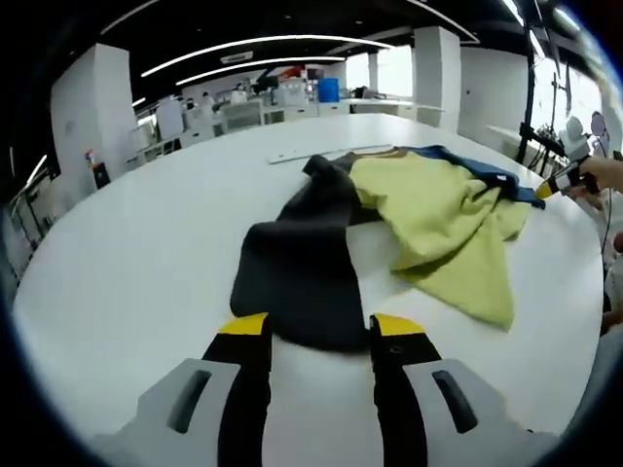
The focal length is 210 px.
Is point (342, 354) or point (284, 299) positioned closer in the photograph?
point (342, 354)

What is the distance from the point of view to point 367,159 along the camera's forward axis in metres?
0.327

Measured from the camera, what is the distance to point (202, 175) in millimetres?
388

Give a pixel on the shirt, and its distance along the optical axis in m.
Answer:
(429, 208), 0.196 m

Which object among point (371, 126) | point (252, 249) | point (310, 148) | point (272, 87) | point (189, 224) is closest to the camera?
point (252, 249)

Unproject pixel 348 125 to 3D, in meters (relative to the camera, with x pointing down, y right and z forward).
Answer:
(-0.375, 0.097, 0.667)

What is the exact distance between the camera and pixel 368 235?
19.4 cm

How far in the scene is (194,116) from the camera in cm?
167.3

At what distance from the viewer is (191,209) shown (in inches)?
10.79

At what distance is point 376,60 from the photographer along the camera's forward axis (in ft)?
13.237

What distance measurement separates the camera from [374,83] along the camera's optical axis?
448.2cm

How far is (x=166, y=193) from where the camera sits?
34.7 cm

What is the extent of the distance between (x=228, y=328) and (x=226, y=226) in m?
0.162

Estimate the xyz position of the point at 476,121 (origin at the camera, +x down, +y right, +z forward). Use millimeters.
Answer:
(-2428, 3463, 3132)

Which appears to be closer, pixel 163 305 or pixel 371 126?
pixel 163 305

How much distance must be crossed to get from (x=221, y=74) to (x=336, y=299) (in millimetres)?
6710

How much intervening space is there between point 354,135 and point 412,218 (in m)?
0.421

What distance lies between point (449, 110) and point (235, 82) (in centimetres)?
557.8
